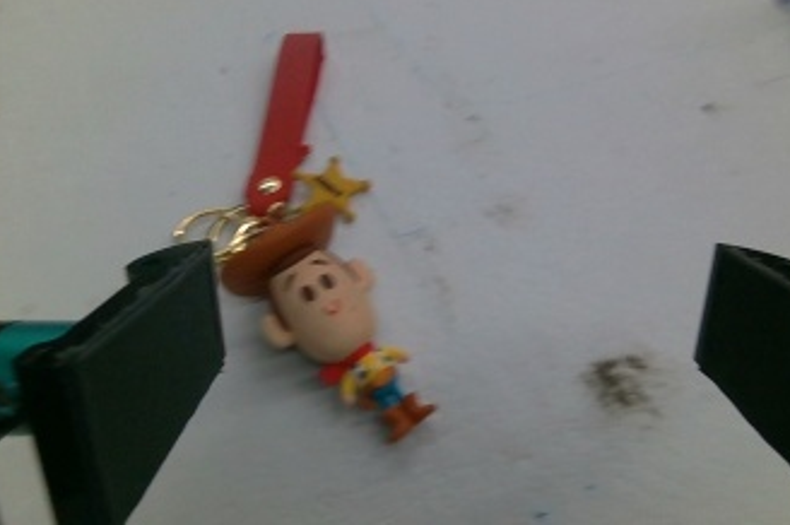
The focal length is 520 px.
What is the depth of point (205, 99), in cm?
23.5
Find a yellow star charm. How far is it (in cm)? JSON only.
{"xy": [333, 189], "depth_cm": 19.8}
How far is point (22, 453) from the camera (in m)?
0.132
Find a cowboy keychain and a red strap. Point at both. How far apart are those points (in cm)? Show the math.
Cowboy keychain: at (280, 266), depth ≈ 15.2 cm
Red strap: at (285, 148), depth ≈ 20.7 cm
Gap across the image ≈ 4.5 cm
Depth gap = 20.7 - 15.2 = 5.5 cm
Distance = √(gap across the image² + depth gap²) = √(4.5² + 5.5²) = 7.1 cm
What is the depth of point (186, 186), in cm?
20.2
